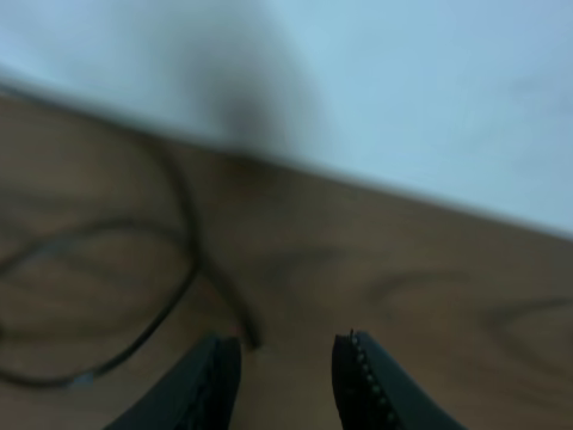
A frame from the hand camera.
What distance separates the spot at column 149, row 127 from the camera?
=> 31.9 cm.
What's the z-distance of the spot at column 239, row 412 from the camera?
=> 25.7 cm.
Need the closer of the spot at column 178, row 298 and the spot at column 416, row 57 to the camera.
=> The spot at column 416, row 57.
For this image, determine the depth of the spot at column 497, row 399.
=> 30.3 cm.
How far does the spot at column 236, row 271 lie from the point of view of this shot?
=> 29.1 cm.
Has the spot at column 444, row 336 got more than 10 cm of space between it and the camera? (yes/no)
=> Yes.
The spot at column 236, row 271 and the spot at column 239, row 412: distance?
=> 9.6 cm.
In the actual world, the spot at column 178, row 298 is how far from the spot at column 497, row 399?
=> 26.0 cm.
